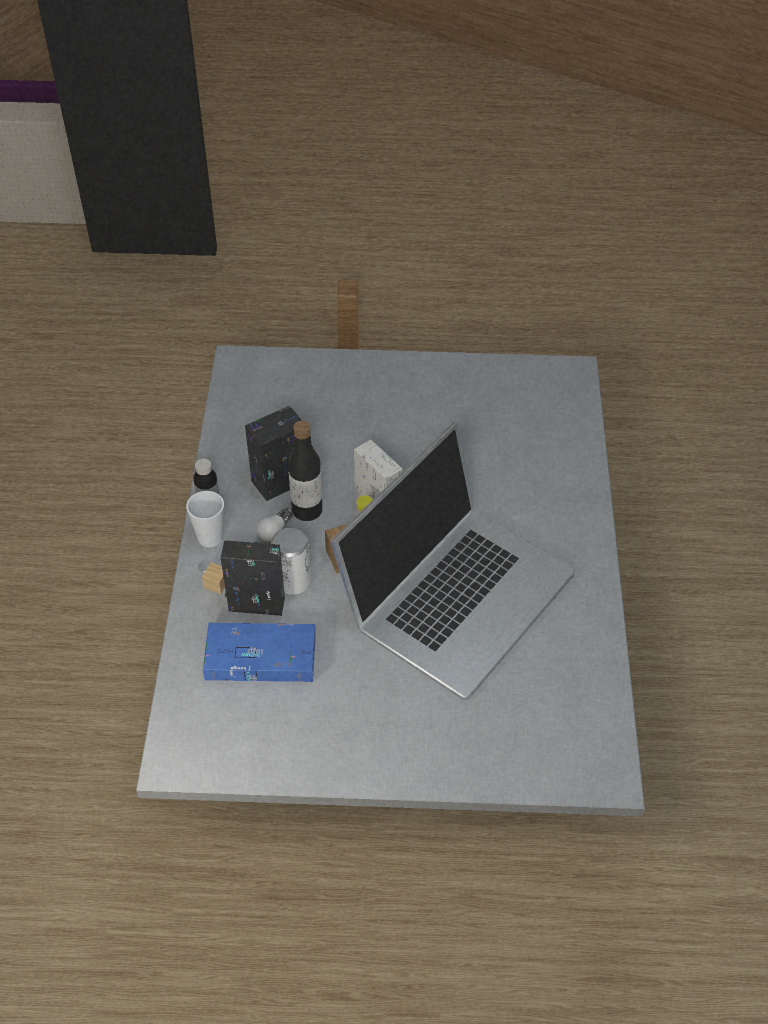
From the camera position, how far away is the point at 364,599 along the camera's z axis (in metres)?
2.185

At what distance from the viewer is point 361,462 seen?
2.273m

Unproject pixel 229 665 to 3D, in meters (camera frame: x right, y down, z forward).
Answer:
(-0.265, 0.264, 2.127)

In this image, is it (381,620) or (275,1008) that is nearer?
(381,620)

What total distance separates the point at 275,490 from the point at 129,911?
3.228 ft

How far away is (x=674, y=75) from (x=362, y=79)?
1.162 m

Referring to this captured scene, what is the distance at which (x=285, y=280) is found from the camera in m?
3.967

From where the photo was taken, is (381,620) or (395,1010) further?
(395,1010)

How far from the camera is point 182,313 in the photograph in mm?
3863

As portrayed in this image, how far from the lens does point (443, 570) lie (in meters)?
2.289

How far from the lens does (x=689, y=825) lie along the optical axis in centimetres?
277.6

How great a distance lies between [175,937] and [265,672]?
0.820 metres

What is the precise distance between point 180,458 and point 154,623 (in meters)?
0.560

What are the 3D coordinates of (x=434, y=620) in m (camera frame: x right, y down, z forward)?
(0.090, 0.194, 2.216)

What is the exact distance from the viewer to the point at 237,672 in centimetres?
212.6

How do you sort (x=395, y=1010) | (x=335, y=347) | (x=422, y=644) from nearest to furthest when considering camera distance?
(x=422, y=644) < (x=395, y=1010) < (x=335, y=347)

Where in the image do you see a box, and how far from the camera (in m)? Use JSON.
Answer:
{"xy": [271, 451], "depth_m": 2.314}

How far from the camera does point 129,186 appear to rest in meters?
3.843
